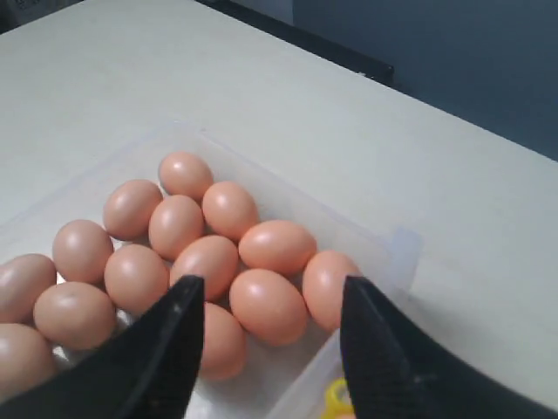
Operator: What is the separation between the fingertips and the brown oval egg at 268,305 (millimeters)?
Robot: 164 millimeters.
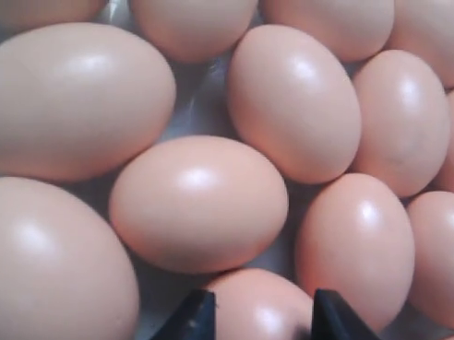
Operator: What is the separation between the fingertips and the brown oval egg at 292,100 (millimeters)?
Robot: 68 millimeters.
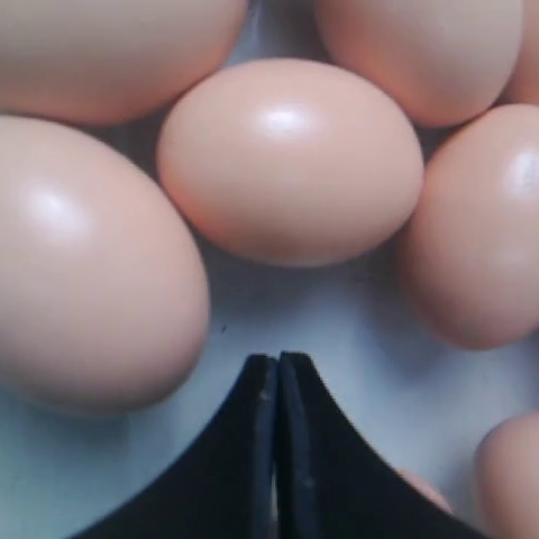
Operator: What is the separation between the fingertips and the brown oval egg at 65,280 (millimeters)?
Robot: 55 millimeters.
